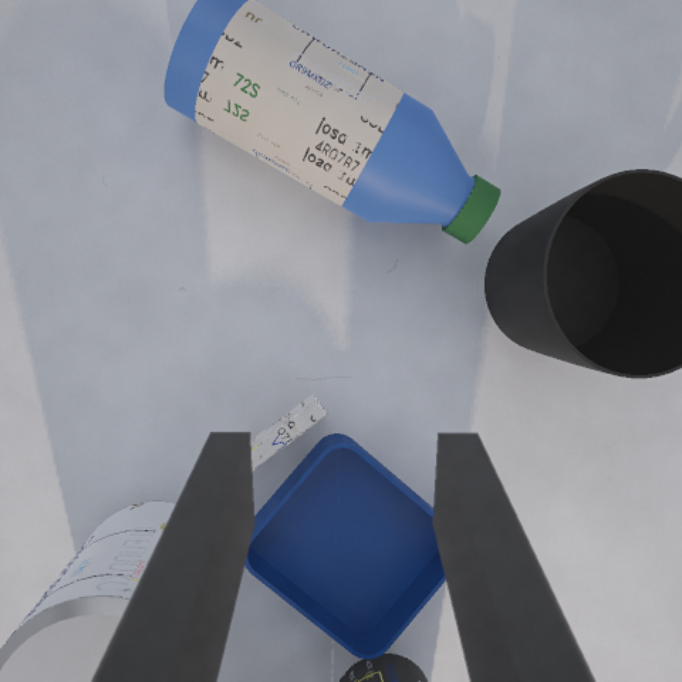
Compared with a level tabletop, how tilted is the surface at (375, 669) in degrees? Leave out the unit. 90
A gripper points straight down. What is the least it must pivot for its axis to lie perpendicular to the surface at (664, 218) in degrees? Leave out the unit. 86
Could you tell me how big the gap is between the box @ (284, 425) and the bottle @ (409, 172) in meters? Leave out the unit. 0.09
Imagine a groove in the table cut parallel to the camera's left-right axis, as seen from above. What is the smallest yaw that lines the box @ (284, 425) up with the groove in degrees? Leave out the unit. 36
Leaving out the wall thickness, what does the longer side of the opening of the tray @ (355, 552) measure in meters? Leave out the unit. 0.09
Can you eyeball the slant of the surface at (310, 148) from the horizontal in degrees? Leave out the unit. 42
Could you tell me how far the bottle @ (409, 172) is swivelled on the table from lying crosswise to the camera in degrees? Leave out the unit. 29
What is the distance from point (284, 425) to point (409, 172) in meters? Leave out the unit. 0.13
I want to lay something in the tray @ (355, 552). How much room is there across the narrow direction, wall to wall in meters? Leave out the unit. 0.07
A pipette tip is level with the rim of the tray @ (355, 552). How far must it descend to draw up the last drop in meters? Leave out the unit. 0.02
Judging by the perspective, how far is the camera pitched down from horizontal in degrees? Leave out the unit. 83
